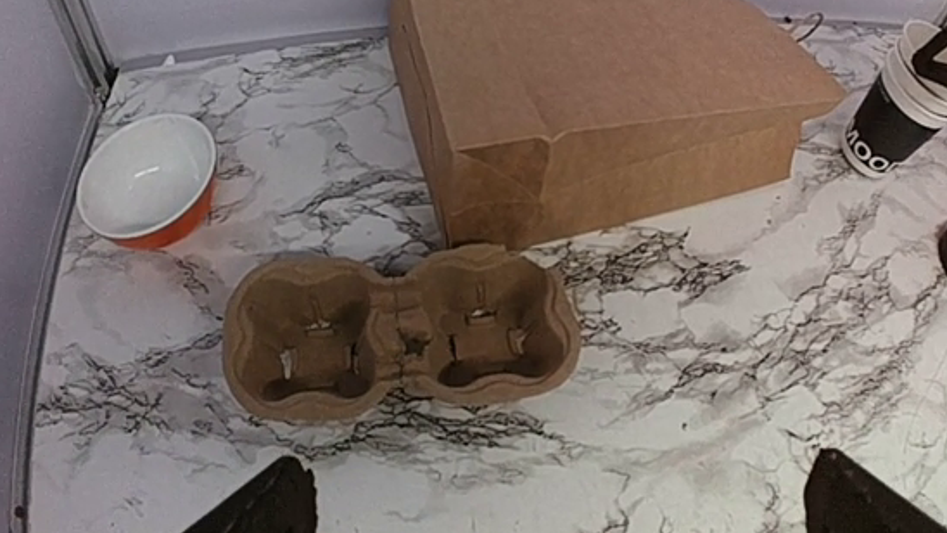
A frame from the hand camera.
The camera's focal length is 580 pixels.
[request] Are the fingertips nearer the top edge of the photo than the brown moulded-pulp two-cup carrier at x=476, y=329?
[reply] no
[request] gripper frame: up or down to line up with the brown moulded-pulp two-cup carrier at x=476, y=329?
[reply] down
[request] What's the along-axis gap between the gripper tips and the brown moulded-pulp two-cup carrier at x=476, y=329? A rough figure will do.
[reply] 10 in
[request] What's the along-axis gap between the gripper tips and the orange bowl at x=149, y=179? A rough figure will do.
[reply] 11 in
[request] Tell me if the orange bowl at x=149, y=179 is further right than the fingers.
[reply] no
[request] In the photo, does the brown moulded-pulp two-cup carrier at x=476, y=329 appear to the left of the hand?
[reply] yes
